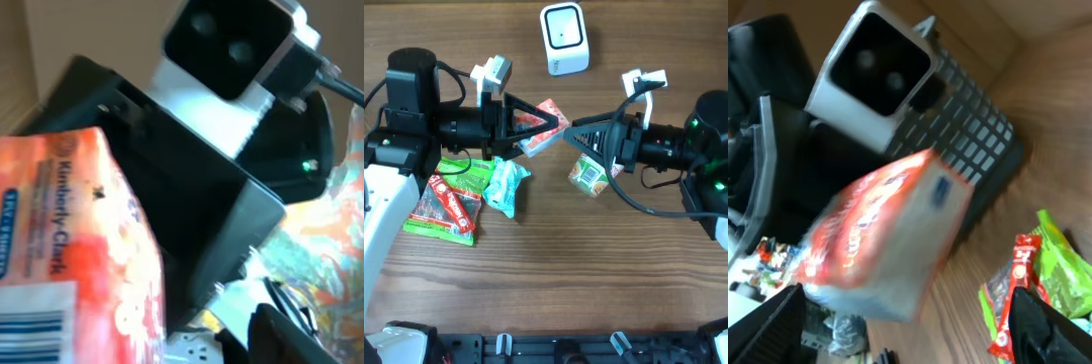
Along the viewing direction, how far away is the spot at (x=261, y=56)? In camera coordinates, the spot at (x=261, y=56) has a depth of 16.6cm.
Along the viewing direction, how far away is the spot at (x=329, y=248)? In camera coordinates, the spot at (x=329, y=248) has a depth of 311.0cm.
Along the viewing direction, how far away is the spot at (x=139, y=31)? In camera coordinates, the spot at (x=139, y=31) has a depth of 84.5cm.
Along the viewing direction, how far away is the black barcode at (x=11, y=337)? In camera coordinates, the black barcode at (x=11, y=337) has a depth of 5.5cm.
